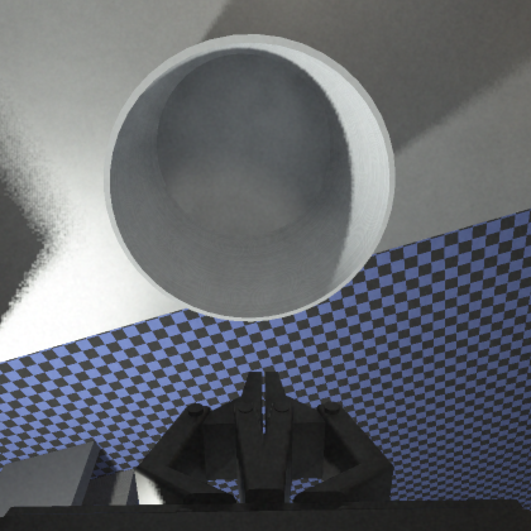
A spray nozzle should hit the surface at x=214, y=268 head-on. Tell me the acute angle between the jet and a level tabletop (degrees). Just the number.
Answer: 1
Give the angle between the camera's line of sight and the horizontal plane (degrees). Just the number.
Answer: 60
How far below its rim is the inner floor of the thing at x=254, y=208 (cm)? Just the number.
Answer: 17
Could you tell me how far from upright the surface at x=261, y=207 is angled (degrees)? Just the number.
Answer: 90
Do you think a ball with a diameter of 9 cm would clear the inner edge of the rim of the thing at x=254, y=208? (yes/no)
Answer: Yes
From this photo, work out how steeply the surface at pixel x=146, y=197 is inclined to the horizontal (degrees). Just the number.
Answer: 89
